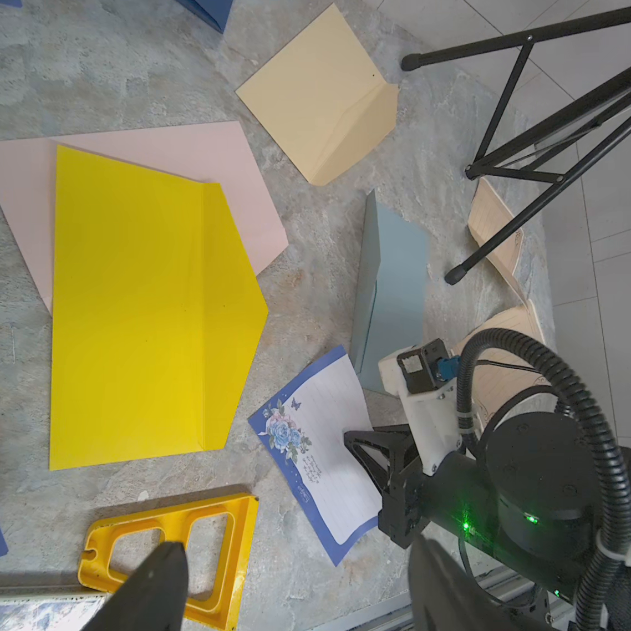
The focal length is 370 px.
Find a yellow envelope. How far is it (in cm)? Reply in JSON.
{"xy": [158, 300], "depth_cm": 30.5}
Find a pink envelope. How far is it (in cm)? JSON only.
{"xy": [202, 152], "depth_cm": 34.5}
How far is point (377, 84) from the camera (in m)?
0.485
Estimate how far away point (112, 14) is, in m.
0.317
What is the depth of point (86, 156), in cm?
28.8
